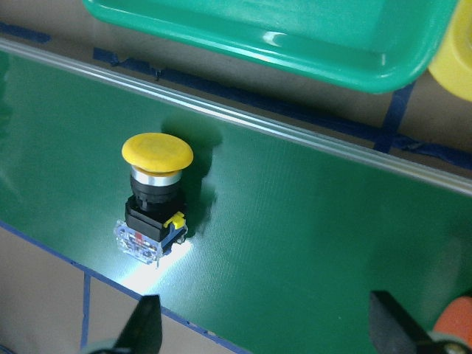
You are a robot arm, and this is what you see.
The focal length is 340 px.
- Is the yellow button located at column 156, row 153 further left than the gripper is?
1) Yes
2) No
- 1
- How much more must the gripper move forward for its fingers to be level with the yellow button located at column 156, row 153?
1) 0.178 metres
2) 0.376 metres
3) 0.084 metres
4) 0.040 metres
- 4
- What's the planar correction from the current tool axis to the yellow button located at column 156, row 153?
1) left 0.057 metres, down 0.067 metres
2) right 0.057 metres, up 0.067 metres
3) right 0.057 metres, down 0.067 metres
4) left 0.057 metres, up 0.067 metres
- 4
